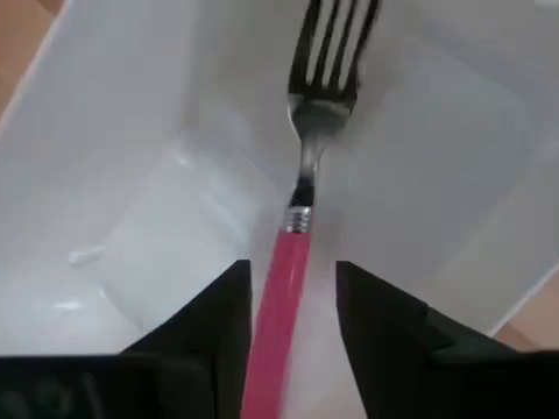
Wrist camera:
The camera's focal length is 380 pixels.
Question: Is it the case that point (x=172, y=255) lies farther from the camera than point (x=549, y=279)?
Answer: yep

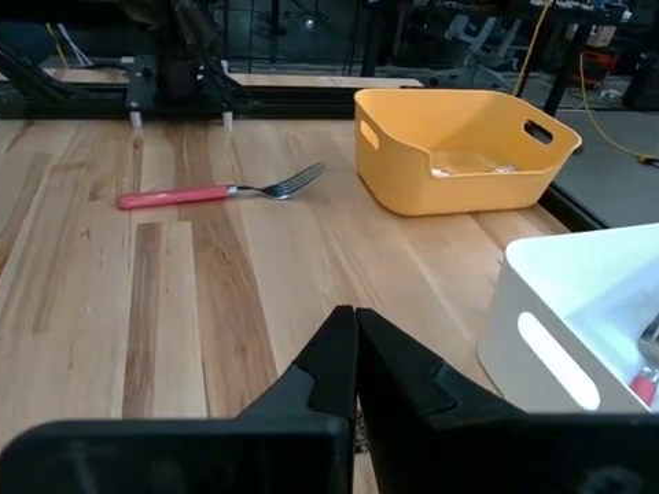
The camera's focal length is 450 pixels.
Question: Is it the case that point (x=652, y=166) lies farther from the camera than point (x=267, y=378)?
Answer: yep

